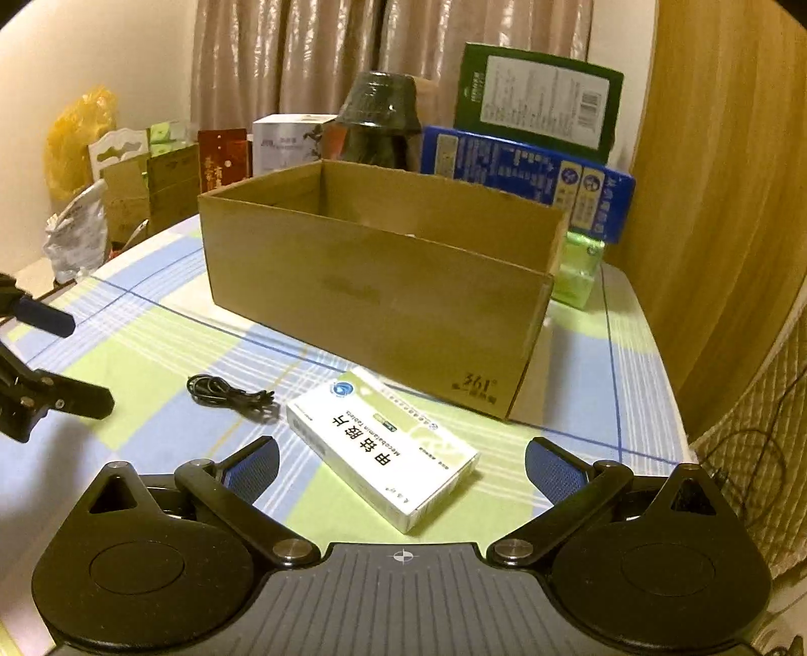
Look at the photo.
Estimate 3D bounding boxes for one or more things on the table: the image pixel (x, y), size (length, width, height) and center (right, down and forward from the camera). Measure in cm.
black coiled cable: [206, 389], [8.1, 2.1, 1.6], [-14.0, 5.1, 27.3] cm

